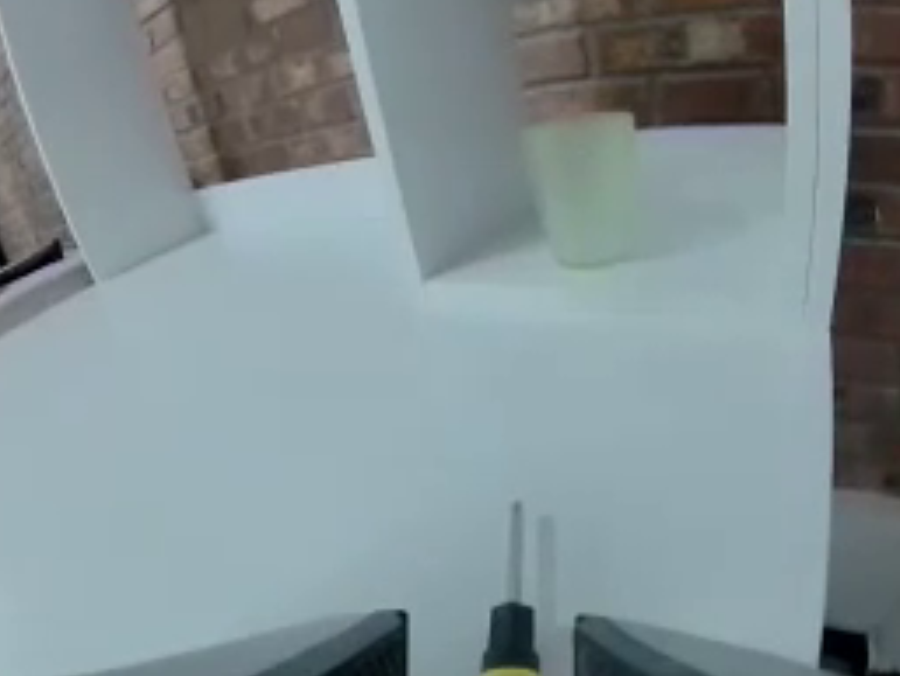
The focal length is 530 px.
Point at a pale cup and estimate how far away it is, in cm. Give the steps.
Location: (590, 187)
Opposite edges: (577, 118), (598, 267)
Span in pixels = sqrt((598 - 577)^2 + (267 - 118)^2) = 150 px
Real span: about 10.4 cm
Depth = focal length * real span / span in pixels = 530 * 10.4 / 150 = 36.7 cm
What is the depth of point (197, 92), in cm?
87.1
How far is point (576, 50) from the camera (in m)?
0.553
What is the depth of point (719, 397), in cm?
24.8
